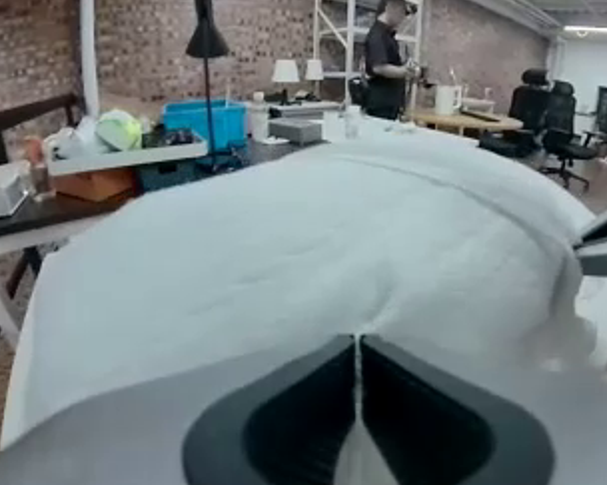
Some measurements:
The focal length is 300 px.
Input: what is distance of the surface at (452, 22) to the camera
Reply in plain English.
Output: 3.36 metres.
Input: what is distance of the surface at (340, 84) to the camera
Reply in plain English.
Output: 3.05 metres.
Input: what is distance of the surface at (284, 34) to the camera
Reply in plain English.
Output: 2.61 metres.
